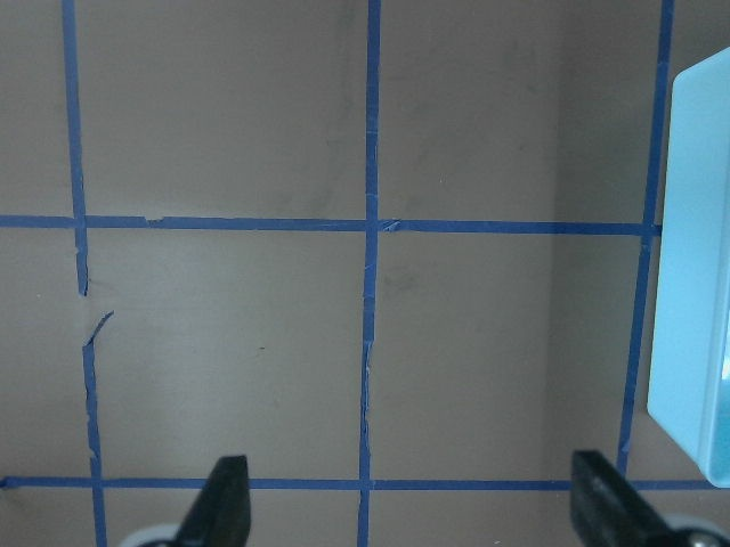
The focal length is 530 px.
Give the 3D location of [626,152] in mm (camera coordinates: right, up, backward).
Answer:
(217, 102, -443)

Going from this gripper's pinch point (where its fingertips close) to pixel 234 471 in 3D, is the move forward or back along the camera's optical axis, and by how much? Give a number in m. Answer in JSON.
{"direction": "back", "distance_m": 0.026}

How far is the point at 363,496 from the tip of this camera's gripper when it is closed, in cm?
36.6

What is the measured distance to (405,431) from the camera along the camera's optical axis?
48.3 centimetres

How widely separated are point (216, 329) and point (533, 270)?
281 millimetres

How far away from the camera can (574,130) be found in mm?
439

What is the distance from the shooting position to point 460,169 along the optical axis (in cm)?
44.3

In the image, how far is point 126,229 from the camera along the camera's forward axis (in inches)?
17.66

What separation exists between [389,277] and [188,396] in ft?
0.69

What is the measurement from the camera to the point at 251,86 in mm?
430

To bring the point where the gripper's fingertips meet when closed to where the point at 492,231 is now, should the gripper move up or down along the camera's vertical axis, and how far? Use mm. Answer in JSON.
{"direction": "up", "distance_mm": 93}

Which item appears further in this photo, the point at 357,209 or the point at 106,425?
the point at 106,425

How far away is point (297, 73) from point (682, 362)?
38.5cm

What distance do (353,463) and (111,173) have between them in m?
0.33

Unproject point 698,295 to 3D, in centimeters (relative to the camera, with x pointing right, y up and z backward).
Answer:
(25.0, -1.7, -39.9)

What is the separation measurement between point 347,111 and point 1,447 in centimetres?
43.4

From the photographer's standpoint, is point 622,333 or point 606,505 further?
point 622,333

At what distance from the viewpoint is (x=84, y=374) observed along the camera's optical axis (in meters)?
0.47

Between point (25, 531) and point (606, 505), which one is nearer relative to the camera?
point (606, 505)

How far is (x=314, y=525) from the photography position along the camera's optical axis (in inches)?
19.65

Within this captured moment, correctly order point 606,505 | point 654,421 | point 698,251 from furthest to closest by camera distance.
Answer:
point 654,421 → point 698,251 → point 606,505

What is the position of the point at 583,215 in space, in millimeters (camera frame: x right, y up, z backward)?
(184, 49, -452)

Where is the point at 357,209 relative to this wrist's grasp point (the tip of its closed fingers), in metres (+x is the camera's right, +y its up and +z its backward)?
(-0.020, 0.112, -0.288)

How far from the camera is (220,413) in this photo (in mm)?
478

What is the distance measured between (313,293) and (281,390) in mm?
94

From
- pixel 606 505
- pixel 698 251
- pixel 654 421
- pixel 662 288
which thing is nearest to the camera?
pixel 606 505

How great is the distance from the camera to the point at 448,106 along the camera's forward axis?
43.4 cm
